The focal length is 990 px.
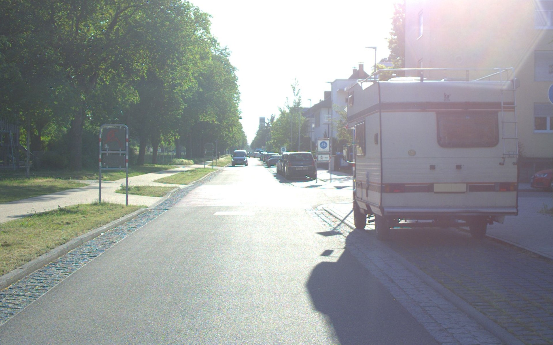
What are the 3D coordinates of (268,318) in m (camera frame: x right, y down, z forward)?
(-0.05, 1.37, 9.13)

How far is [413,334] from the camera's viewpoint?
8.69 m

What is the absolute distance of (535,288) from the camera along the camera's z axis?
11.1 m

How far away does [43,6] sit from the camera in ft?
143

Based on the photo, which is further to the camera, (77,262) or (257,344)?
(77,262)

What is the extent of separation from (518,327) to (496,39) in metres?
45.2

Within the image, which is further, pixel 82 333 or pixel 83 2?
pixel 83 2

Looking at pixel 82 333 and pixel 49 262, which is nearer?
pixel 82 333

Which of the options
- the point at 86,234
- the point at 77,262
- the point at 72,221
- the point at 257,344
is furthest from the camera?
the point at 72,221

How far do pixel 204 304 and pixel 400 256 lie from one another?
5.43 metres

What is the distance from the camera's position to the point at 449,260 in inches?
553

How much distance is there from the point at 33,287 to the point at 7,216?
10.2 metres

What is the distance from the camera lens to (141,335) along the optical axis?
27.3 feet

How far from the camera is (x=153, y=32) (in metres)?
49.2

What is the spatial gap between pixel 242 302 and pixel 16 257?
458 centimetres

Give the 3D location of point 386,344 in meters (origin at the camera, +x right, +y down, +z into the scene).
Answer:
(0.92, 1.43, 8.11)

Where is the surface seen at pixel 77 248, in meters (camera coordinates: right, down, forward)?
(-3.01, 1.21, 15.07)

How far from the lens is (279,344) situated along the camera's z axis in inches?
314

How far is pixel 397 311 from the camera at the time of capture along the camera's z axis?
9.77m

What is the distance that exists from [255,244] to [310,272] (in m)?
3.62

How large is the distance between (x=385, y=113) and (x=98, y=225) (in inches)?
266

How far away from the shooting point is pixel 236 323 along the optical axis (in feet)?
28.9

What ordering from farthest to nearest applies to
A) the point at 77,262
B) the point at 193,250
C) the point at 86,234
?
the point at 86,234 → the point at 193,250 → the point at 77,262
